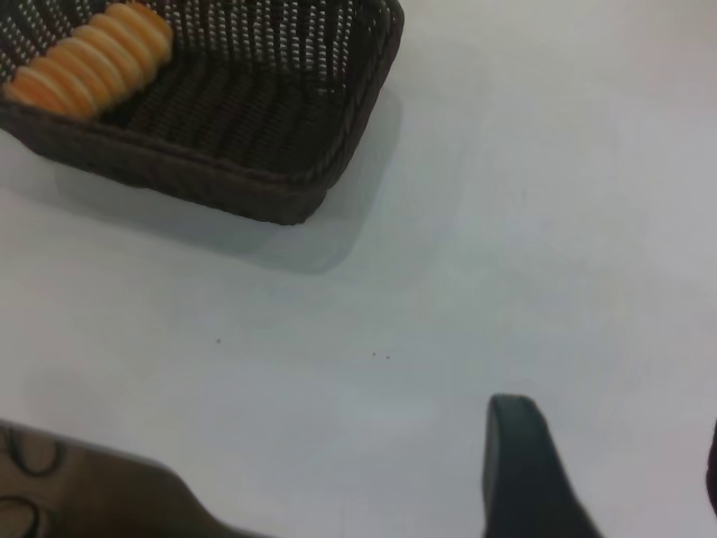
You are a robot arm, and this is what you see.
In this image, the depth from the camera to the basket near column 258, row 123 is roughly 56 cm.
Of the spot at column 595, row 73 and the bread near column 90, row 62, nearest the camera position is the bread near column 90, row 62.
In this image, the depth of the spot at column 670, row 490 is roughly 42 cm.
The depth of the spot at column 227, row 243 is 51 cm.
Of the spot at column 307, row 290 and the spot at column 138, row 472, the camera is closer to the spot at column 138, row 472.
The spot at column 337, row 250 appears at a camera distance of 51 cm.
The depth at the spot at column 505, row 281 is 49 cm.
